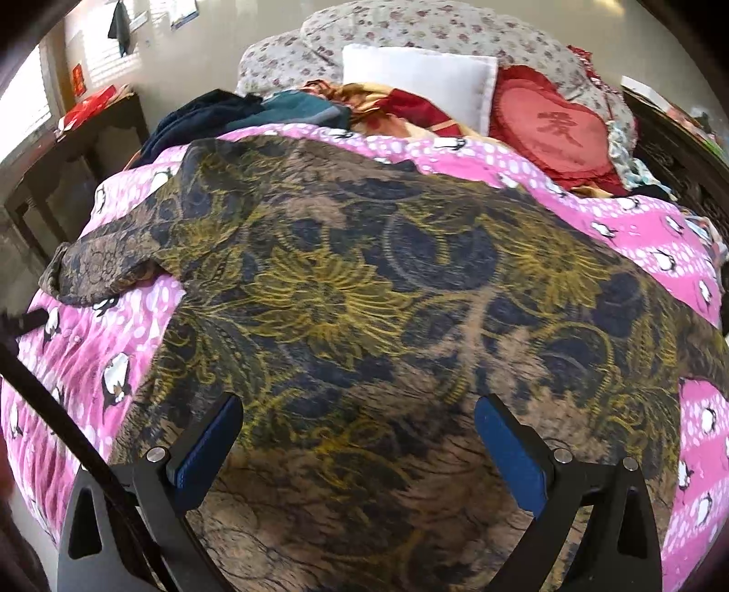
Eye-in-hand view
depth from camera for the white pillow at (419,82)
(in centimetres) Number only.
47.7
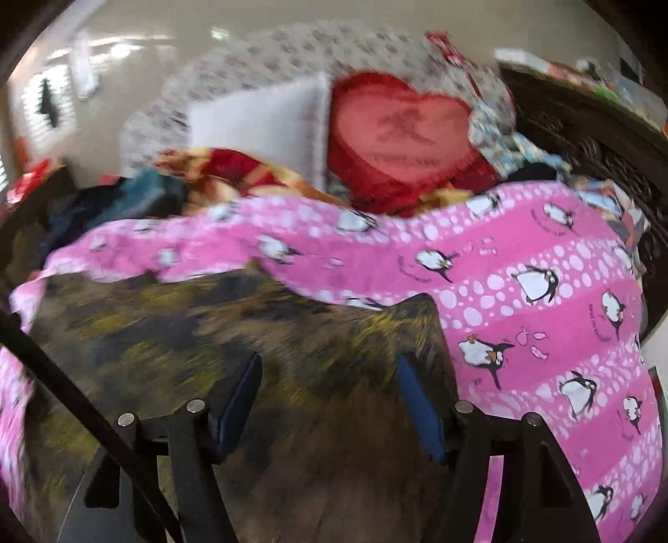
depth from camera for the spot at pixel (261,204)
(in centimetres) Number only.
31.1
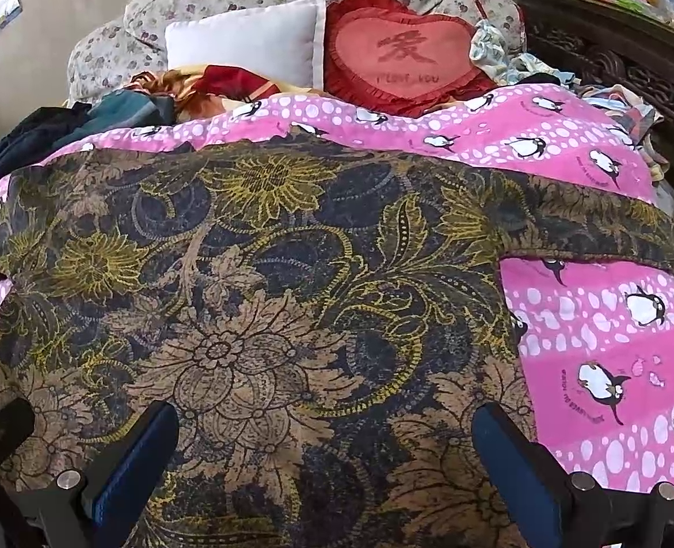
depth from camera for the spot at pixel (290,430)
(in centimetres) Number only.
17.6
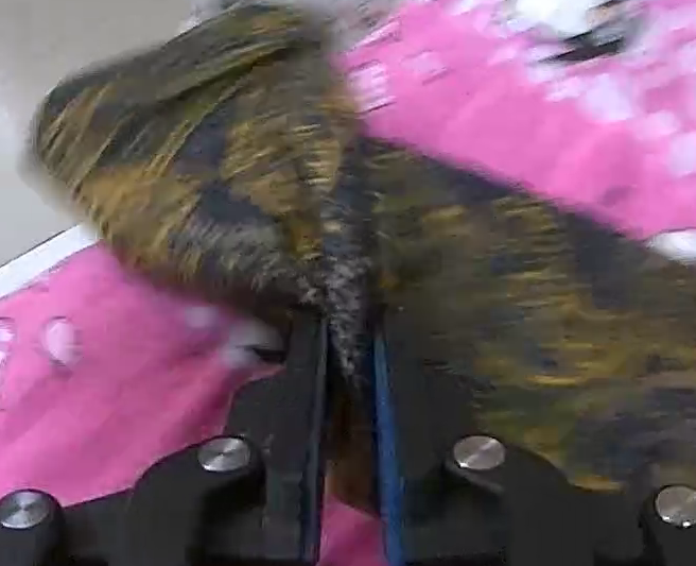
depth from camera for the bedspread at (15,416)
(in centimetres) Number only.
13.6
